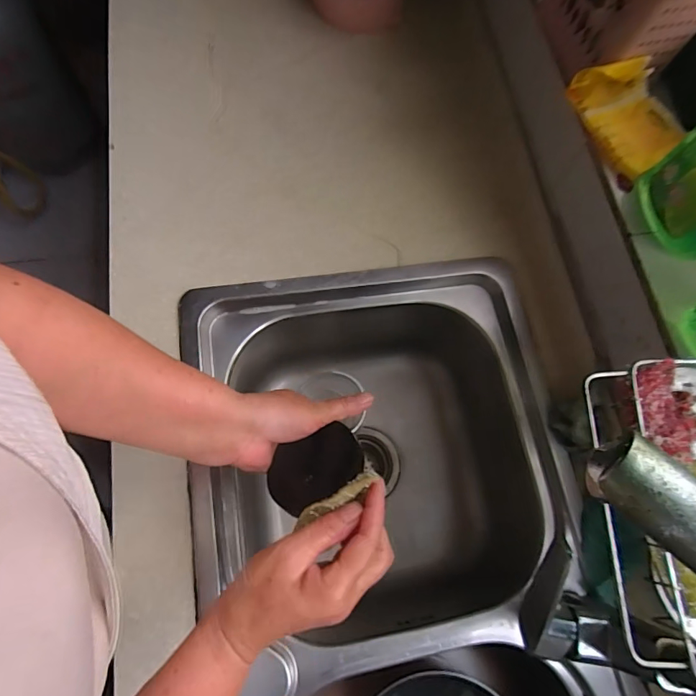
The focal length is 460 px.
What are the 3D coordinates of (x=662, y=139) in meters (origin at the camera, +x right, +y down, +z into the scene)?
(0.325, -0.216, 0.468)

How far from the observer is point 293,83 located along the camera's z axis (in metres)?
0.646

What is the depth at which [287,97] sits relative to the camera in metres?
0.641

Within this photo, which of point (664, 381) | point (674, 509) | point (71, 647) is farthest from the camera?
point (664, 381)

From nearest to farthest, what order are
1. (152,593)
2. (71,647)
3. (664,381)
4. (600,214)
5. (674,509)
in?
(674,509) < (71,647) < (664,381) < (152,593) < (600,214)

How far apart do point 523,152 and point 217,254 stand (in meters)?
0.431

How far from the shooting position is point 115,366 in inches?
12.65

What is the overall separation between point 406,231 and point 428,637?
45.6 centimetres

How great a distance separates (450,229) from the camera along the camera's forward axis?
592mm

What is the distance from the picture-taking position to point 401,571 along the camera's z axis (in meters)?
0.607

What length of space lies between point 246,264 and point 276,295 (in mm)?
53

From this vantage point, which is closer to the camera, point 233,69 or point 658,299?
point 658,299

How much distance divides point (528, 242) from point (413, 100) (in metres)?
0.262

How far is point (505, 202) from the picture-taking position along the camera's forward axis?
23.81 inches

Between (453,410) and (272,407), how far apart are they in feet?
1.317

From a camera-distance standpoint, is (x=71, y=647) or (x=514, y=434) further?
(x=514, y=434)

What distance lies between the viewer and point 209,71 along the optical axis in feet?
2.201

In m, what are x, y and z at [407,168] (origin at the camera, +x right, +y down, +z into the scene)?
(0.082, -0.248, 0.630)

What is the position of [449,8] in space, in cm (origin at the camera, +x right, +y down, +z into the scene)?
(13.9, -46.8, 62.7)

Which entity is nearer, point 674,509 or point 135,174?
point 674,509

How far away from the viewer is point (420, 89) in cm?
64.0

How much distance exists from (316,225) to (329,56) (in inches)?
10.99

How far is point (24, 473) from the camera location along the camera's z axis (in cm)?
21.7
